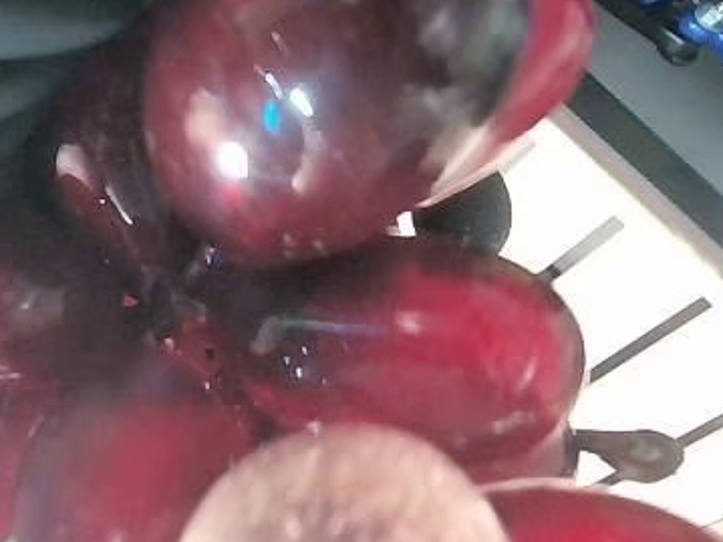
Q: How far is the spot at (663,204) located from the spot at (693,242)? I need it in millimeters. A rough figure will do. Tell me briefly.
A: Around 22 mm.
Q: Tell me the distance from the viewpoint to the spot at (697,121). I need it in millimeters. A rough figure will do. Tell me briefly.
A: 335 mm.
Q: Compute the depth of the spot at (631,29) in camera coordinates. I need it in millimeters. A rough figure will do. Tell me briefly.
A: Estimated at 331 mm.
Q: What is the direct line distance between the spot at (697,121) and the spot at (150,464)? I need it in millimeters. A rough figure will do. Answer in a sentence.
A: I'd say 342 mm.
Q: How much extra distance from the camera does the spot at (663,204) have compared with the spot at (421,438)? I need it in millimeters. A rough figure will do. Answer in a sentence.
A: That's about 234 mm.
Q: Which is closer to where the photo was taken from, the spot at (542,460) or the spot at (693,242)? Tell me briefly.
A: Going with the spot at (542,460).
